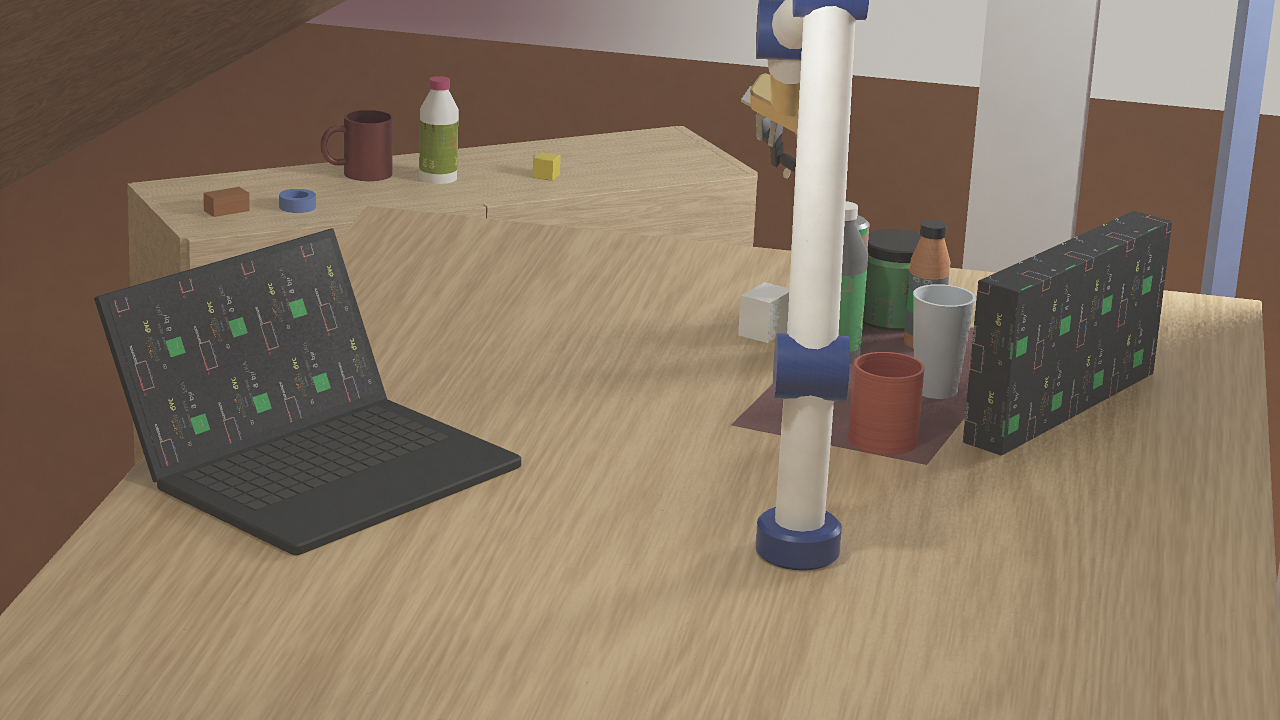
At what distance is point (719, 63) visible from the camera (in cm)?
768.2

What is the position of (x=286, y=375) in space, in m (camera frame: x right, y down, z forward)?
(-0.368, 0.016, 2.880)

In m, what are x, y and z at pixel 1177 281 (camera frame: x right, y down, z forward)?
(1.202, -0.176, 6.197)

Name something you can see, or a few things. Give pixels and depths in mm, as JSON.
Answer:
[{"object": "mug", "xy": [886, 403], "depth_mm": 2894}, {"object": "box", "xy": [1065, 330], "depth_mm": 2964}]

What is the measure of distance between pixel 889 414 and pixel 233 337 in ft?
2.25

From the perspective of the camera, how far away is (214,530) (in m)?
2.67

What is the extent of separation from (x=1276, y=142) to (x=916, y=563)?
15.797 feet

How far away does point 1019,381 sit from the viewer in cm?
291.3

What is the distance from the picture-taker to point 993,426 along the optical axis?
9.593 feet

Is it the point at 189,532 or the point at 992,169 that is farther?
the point at 992,169

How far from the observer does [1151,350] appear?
314.3cm

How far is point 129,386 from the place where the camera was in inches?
108.09

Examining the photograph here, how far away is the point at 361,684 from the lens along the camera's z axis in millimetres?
2405

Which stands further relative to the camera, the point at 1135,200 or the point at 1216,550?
the point at 1135,200

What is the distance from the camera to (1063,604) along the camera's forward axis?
2610 mm

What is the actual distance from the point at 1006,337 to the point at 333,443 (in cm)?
70.6

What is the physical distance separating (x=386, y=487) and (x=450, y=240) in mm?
772

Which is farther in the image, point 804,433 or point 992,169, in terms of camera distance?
point 992,169
